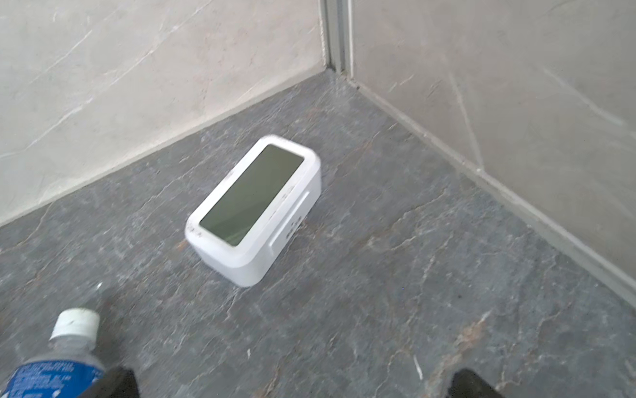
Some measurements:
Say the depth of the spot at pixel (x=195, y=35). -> 407 millimetres.
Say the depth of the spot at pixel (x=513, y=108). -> 331 millimetres.
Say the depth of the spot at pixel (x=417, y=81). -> 423 millimetres.
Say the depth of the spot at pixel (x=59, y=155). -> 397 millimetres.
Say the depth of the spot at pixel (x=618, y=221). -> 293 millimetres.
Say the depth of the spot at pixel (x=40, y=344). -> 280 millimetres.
